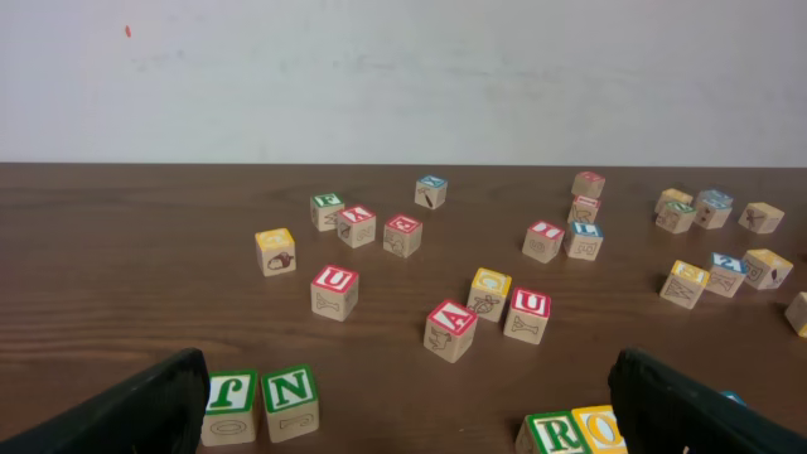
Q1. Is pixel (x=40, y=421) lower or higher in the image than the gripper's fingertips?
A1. lower

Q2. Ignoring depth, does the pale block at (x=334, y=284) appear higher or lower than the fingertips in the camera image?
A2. higher

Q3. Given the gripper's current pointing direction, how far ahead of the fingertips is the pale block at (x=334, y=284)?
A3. ~205 millimetres

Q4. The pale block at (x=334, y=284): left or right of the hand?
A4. left

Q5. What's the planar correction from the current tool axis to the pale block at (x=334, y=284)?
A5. left 57 millimetres, then down 114 millimetres

